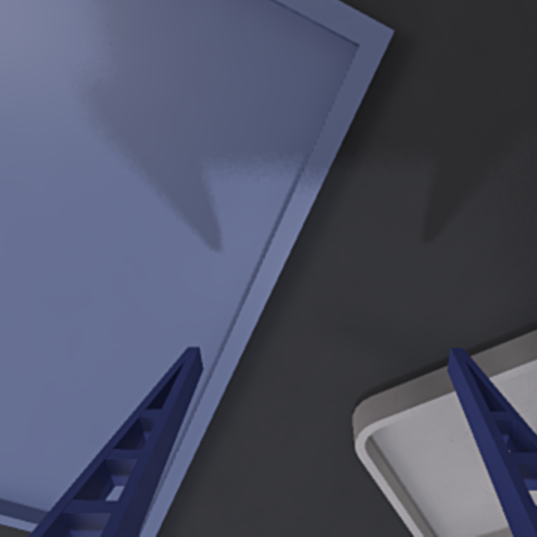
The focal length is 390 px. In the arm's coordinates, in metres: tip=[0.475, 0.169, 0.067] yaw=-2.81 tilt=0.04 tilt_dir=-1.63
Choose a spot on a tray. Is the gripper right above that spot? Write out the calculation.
Tray: at (115, 200)
Where the gripper would land: (322, 282)
Offset right in the image ≈ -0.078 m
Offset up in the image ≈ 0.037 m
Image right, in the arm's axes = (cos(yaw), sin(yaw)) = (cos(-2.81), sin(-2.81)) = (-0.946, -0.326)
Image up, in the arm's axes = (-sin(yaw), cos(yaw)) = (0.326, -0.946)
Move = offset right * image right + offset up * image up = -0.078 * (-0.946, -0.326) + 0.037 * (0.326, -0.946) = (0.086, -0.010) m
Goal = tip + move = (0.475, 0.169) + (0.086, -0.010) = (0.561, 0.159) m
Length of the move = sqrt(0.086^2 + (-0.010)^2) = 0.087 m
Lined up (within 0.02 m)? 0.087 >= 0.02, so no
